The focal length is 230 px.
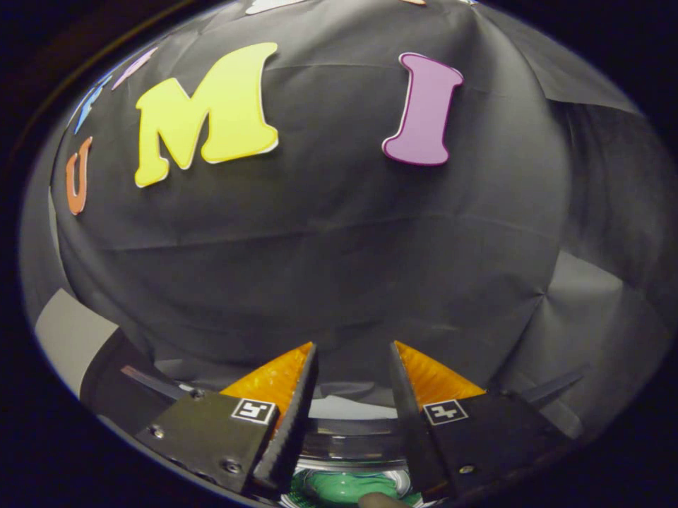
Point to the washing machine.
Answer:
(352, 448)

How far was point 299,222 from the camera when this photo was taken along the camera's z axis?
42.1 centimetres

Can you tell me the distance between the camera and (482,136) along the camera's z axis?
309mm

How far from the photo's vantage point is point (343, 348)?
572 mm

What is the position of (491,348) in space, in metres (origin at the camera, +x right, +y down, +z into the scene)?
(0.390, 0.284, 0.443)

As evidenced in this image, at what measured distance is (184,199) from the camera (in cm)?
38.1

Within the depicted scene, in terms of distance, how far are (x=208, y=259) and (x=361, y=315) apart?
0.383m

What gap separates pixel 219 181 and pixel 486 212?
522 millimetres

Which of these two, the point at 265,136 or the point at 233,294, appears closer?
the point at 265,136

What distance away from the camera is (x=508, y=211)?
34.3 cm

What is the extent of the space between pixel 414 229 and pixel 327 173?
0.207 m

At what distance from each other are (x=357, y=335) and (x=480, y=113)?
65.2 cm

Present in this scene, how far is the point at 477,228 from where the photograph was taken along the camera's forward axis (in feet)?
1.279

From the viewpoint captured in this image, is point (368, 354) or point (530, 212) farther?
point (368, 354)

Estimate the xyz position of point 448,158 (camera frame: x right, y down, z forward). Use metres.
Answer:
(0.204, -0.212, 0.362)

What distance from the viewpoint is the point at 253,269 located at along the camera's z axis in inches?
18.16

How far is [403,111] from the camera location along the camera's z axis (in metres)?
0.320

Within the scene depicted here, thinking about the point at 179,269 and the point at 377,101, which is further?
the point at 179,269
